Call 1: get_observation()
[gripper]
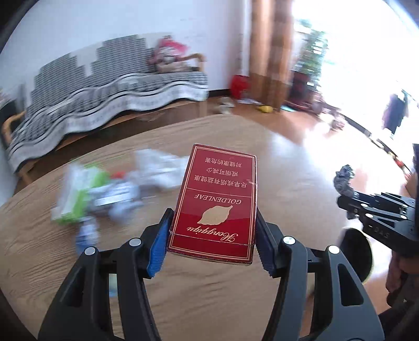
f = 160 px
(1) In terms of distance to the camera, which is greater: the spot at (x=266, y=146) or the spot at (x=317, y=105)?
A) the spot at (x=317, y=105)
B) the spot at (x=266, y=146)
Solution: A
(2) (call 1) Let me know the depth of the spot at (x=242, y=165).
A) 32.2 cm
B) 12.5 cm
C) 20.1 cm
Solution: B
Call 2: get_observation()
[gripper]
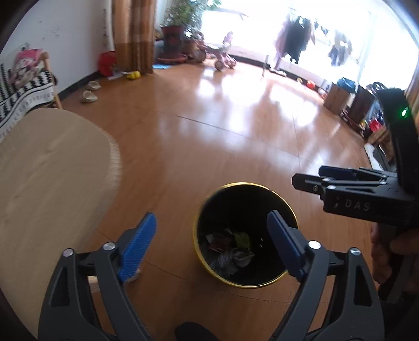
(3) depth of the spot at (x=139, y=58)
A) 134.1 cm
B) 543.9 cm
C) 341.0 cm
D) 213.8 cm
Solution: A
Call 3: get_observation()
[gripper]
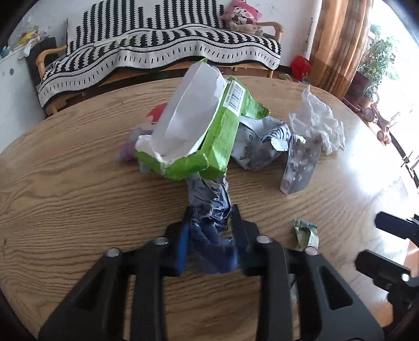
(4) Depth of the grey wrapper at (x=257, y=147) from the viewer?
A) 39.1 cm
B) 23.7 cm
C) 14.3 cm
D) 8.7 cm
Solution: C
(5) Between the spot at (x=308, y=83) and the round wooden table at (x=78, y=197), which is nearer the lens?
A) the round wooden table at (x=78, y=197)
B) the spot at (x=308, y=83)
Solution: A
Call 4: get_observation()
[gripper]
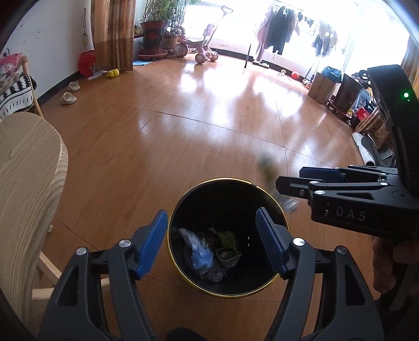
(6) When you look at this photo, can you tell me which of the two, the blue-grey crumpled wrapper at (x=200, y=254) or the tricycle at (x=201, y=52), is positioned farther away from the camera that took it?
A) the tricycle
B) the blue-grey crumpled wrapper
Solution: A
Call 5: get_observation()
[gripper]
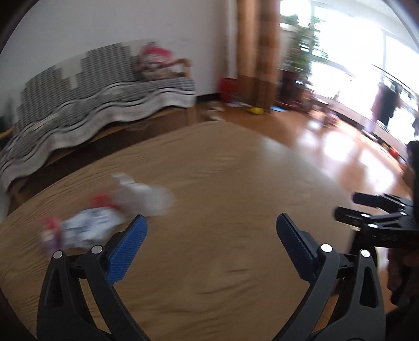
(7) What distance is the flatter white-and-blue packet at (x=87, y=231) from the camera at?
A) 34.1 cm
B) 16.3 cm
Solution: B
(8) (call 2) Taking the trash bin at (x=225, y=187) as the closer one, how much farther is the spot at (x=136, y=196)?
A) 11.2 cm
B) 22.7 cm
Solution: B
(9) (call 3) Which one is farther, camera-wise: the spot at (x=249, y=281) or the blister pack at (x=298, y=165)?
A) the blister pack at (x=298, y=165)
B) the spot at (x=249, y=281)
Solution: A
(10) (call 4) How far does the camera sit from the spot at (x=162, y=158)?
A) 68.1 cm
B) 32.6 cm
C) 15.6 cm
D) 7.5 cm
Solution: A
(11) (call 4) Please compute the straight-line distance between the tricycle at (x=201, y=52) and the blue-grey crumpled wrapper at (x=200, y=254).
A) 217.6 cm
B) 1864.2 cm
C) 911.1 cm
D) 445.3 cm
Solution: A
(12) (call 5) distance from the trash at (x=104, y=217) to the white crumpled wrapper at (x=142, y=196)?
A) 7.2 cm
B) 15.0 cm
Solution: A
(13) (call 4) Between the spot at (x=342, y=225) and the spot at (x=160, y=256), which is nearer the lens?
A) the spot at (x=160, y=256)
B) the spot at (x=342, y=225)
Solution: B
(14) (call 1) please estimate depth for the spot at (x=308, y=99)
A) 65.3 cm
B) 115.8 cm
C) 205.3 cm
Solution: C
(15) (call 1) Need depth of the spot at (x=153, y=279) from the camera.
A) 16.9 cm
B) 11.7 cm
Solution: A
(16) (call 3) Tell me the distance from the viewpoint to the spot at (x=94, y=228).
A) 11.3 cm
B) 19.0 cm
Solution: A
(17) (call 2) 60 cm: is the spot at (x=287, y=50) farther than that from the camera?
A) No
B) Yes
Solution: B
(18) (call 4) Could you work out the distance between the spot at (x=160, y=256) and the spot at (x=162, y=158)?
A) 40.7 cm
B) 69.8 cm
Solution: A
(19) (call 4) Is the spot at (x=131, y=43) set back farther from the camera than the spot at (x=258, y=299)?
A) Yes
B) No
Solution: A
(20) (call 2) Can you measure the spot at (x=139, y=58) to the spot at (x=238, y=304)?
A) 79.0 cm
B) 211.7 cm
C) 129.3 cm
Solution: B
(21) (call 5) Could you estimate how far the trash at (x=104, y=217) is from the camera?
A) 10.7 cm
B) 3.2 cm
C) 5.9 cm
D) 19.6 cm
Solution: D
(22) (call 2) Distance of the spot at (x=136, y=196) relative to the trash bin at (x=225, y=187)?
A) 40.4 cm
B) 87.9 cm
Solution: A
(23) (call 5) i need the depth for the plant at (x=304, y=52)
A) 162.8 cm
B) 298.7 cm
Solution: A
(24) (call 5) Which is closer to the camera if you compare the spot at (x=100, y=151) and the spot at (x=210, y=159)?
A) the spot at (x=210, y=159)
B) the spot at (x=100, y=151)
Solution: A
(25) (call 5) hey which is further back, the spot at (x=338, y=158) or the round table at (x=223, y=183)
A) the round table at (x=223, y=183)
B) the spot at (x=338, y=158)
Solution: B
